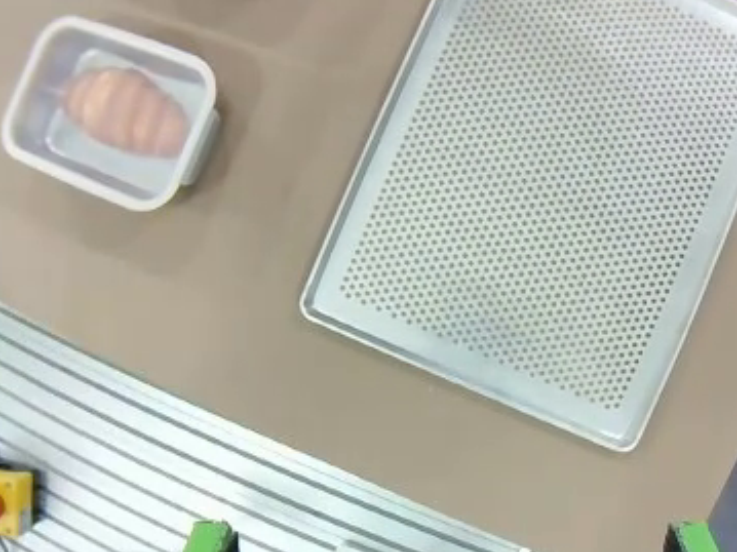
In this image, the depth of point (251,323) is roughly 0.637m.
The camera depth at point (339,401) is 0.625m.
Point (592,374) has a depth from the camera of 0.595m.
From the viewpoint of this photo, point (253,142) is 0.638m away.
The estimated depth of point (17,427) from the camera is 0.823m.
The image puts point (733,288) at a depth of 0.581m.
